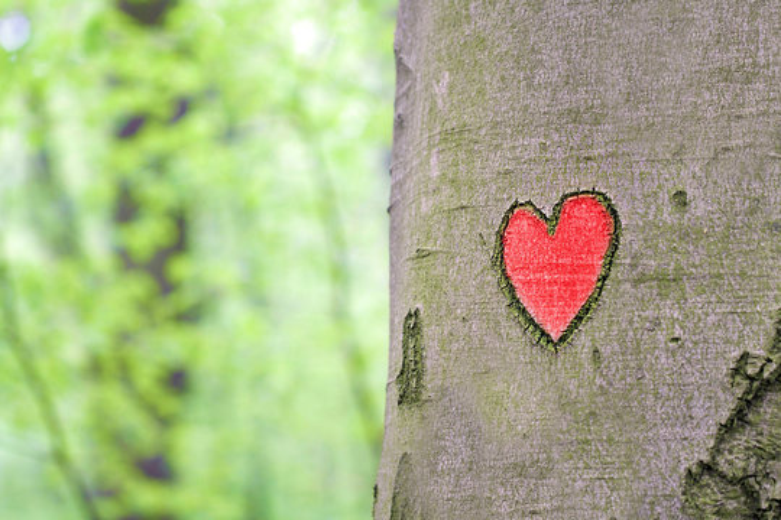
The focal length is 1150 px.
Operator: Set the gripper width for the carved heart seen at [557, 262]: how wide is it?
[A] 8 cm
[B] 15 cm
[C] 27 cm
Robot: [A]
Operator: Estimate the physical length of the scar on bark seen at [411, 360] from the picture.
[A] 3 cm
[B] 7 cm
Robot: [B]
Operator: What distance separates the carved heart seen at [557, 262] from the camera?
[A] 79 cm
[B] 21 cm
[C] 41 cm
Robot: [A]
